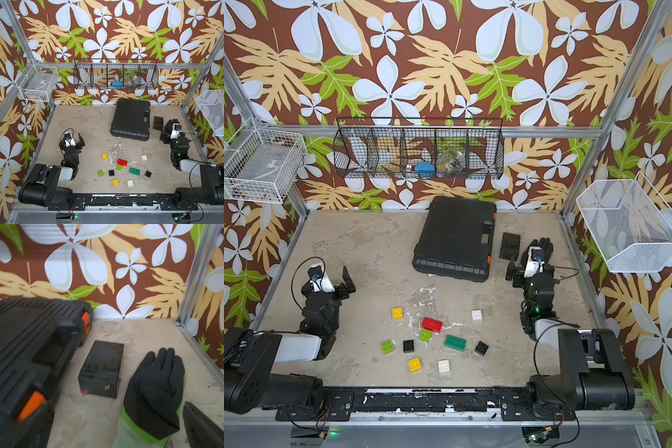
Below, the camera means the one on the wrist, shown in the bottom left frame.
Of pixel (84, 322) and the small black box at (101, 371), the more distant from the viewpoint is pixel (84, 322).
The z-distance from the camera to the black glove at (156, 390) is 238 mm.
Measured point to point, the black glove at (156, 390) and pixel (210, 439) are 180 mm apart.
Pixel (120, 444) is at a depth of 183 mm.
Pixel (84, 322) and the small black box at (101, 371) are 153 mm apart.
The straight-line distance between pixel (142, 401) and pixel (120, 444) is 71 mm.
Measured from the camera, pixel (75, 414) is 232 mm away.
